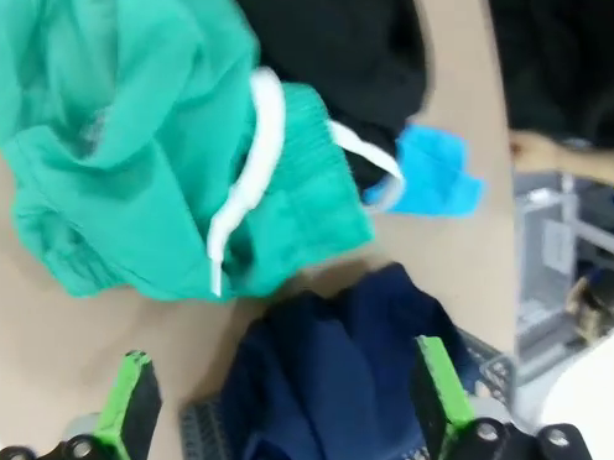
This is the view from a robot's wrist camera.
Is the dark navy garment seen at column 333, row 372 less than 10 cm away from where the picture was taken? no
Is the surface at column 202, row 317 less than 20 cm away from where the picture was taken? no
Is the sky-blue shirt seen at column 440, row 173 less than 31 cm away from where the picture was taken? no
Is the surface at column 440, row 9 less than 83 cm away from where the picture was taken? yes
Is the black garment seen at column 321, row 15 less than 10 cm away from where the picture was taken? no
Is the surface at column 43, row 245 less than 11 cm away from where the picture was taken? no
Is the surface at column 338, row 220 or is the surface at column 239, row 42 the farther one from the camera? surface at column 338, row 220
